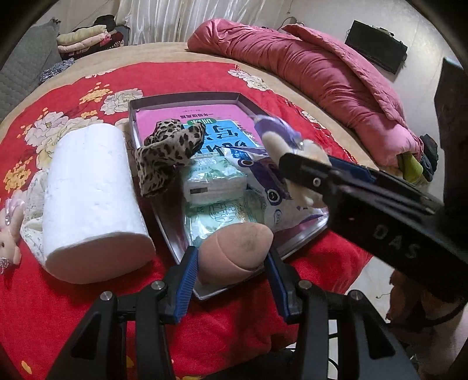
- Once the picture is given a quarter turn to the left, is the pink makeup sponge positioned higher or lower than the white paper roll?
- Higher.
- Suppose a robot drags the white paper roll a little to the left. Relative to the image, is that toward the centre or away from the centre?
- Away from the centre.
